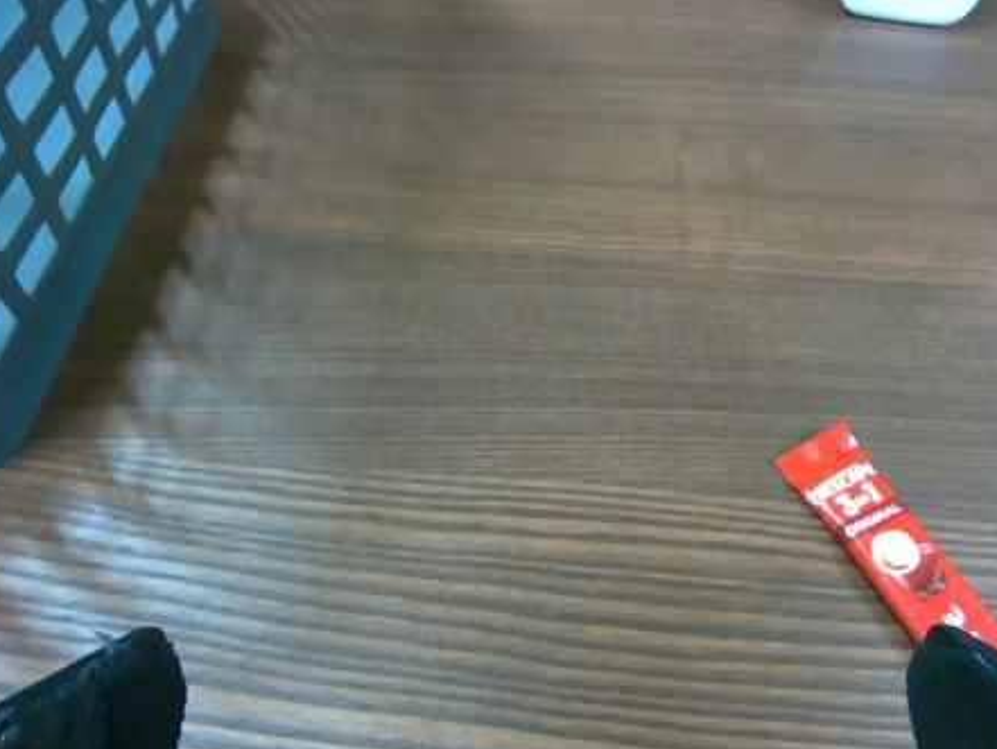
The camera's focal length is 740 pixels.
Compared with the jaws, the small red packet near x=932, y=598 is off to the right.
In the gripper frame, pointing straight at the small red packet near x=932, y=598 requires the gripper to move down.
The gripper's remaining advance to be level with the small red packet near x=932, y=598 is 13.3 cm.
